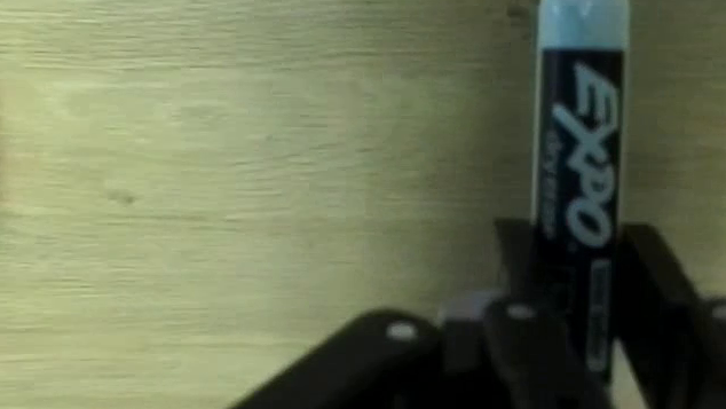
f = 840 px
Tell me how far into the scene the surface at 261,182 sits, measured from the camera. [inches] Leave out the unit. 14.2
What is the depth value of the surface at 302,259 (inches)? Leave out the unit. 15.0
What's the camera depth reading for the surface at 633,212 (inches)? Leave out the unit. 14.2
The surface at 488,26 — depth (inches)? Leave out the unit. 12.6
